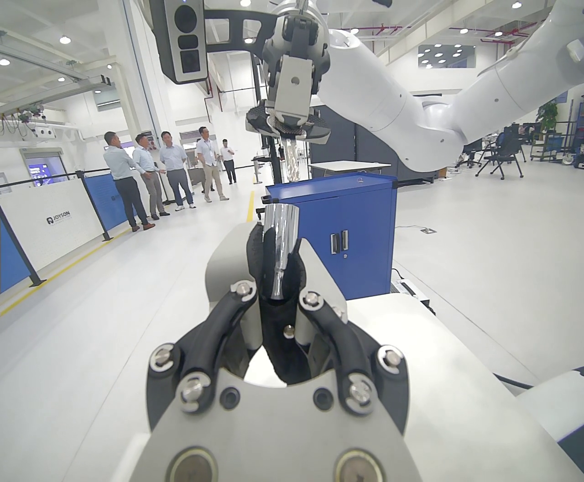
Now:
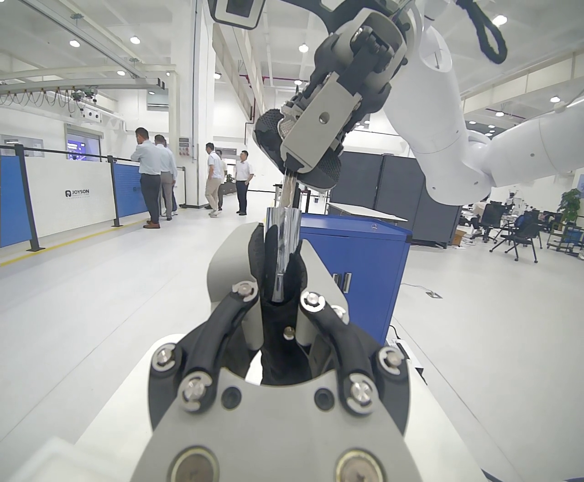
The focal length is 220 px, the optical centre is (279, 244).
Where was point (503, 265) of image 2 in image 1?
[490, 187]
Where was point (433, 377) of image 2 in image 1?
[439, 305]
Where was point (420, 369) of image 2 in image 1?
[426, 301]
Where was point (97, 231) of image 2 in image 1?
[91, 249]
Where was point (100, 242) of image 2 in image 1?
[97, 259]
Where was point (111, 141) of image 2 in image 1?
[72, 154]
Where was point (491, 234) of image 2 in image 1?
[474, 159]
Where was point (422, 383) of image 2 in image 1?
[427, 313]
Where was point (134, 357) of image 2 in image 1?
hidden
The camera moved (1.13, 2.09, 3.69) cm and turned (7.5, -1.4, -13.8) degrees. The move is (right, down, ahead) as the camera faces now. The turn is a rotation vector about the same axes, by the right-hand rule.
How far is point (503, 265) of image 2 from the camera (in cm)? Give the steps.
Same point in image 1: (490, 187)
Lens distortion: too large to triangulate
Depth by eye ≈ 333.2 cm
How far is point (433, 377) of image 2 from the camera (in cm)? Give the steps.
Same point in image 1: (439, 305)
Lens distortion: too large to triangulate
Depth by eye ≈ 124.1 cm
